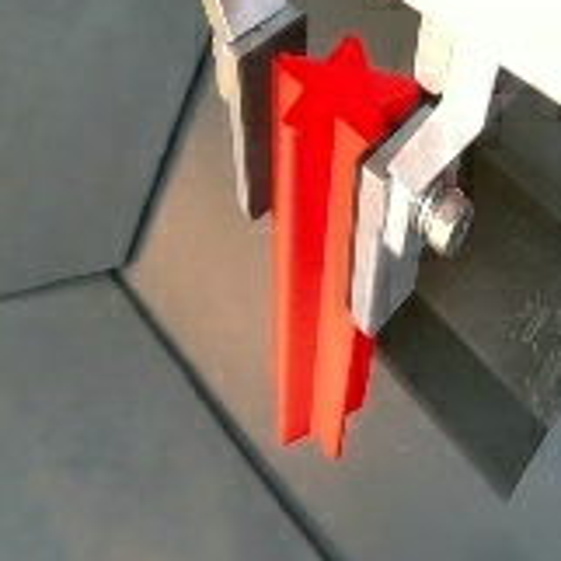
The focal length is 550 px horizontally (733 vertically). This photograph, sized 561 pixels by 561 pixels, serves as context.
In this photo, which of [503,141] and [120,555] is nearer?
[503,141]

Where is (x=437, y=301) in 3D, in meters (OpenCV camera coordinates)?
(0.091, 0.009, 0.314)

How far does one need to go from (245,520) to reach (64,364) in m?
0.169

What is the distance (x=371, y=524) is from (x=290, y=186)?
0.262m

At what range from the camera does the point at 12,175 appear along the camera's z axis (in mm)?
408

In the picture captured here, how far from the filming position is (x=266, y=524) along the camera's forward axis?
0.367 metres

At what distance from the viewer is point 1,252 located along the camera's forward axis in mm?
428

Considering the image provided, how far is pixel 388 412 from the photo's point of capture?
0.339 m

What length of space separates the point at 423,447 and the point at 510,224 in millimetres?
112

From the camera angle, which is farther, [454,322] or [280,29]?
[454,322]

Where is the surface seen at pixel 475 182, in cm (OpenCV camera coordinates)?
(10.8, -4.0, 30.0)

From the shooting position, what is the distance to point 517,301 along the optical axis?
0.956 ft

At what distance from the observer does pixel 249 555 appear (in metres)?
0.359

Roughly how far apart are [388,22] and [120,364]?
0.865 ft

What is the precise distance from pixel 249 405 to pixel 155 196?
14.3 centimetres

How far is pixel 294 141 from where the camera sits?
0.128m

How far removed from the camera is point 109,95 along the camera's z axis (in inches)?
15.52

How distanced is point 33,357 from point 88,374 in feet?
0.152

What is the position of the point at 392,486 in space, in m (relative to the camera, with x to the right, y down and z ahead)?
(0.072, 0.099, 0.340)

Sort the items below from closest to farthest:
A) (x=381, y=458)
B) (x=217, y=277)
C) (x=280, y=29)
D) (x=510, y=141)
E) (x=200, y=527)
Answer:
(x=280, y=29) < (x=510, y=141) < (x=381, y=458) < (x=200, y=527) < (x=217, y=277)

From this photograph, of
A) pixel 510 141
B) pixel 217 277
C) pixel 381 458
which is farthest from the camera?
pixel 217 277

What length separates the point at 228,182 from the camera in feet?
1.289
